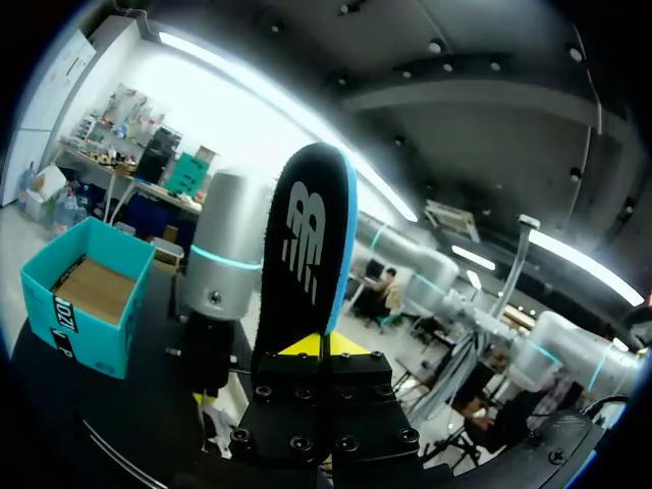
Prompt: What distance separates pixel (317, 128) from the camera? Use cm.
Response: 283.2 cm

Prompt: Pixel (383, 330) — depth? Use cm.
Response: 440.4 cm

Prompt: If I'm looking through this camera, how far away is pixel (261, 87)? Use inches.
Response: 84.0 in

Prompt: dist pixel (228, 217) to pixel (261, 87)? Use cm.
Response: 293.8 cm

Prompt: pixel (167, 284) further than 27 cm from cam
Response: yes

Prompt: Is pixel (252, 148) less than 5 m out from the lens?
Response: yes

